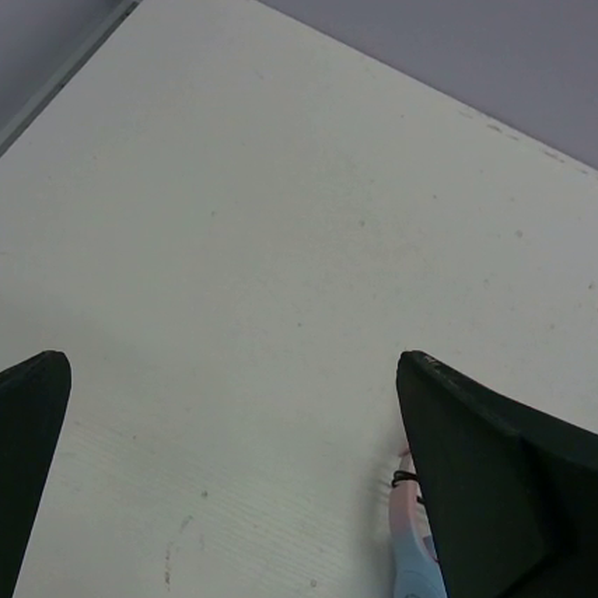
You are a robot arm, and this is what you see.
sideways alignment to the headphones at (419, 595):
0.106 metres right
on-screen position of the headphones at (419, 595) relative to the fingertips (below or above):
below
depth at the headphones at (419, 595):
0.325 metres
